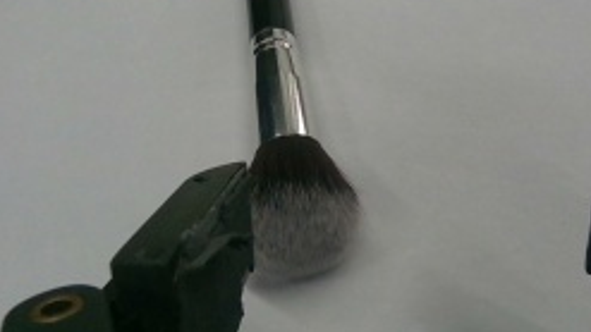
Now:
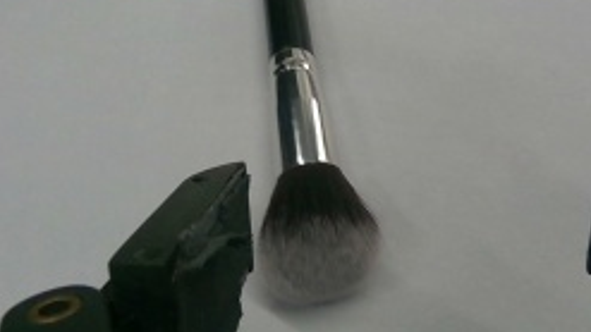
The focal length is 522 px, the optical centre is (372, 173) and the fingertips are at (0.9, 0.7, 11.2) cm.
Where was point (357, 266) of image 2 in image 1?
[335, 235]
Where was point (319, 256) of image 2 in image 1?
[292, 225]
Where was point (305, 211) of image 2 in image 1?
[278, 179]
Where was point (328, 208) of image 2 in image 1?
[302, 176]
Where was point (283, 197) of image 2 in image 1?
[258, 167]
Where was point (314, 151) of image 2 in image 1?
[292, 124]
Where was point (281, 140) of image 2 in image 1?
[260, 116]
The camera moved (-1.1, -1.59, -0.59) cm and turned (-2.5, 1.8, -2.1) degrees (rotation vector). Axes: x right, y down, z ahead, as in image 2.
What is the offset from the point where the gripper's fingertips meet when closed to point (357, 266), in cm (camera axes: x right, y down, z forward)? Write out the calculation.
Same point in image 1: (335, 235)
Lens distortion: small
With the camera's turn undone = (335, 235) rotated by (2.5, -1.8, 2.1) degrees = (317, 210)
Disparity in y = 210 − 266 = -56 px
Pixels from centre = 210 − 173 = 37 px
Depth = (focal length × move down − pixels from centre × move ahead) / disparity = (522 × (-1.59) − 37 × (-0.59)) / (-56) = (-829.98 − (-21.83)) / (-56) = -808.15 / (-56) = 14.4 cm
Right of the camera = (x − centre x) × depth / focal length = (357 − 372) × 14.4 / 522 = -0.4 cm
Down from the camera = (y − centre y) × depth / focal length = (266 − 173) × 14.4 / 522 = 2.6 cm
Offset = (right, down, depth) − fingertips = (-0.4, 2.6, 14.4) − (0.9, 0.7, 11.2) = (-1.3, 1.9, 3.2) cm
Between the fingers? no
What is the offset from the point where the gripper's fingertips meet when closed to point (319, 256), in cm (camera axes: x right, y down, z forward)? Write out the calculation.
Same point in image 1: (292, 225)
Lens distortion: small
With the camera's turn undone = (292, 225) rotated by (2.5, -1.8, 2.1) degrees = (274, 199)
Disparity in y = 199 − 256 = -57 px
Pixels from centre = 199 − 173 = 26 px
Depth = (focal length × move down − pixels from centre × move ahead) / disparity = (522 × (-1.59) − 26 × (-0.59)) / (-57) = (-829.98 − (-15.34)) / (-57) = -814.64 / (-57) = 14.3 cm
Right of the camera = (x − centre x) × depth / focal length = (319 − 372) × 14.3 / 522 = -1.5 cm
Down from the camera = (y − centre y) × depth / focal length = (256 − 173) × 14.3 / 522 = 2.3 cm
Offset = (right, down, depth) − fingertips = (-1.5, 2.3, 14.3) − (0.9, 0.7, 11.2) = (-2.4, 1.6, 3.1) cm
Between the fingers? no
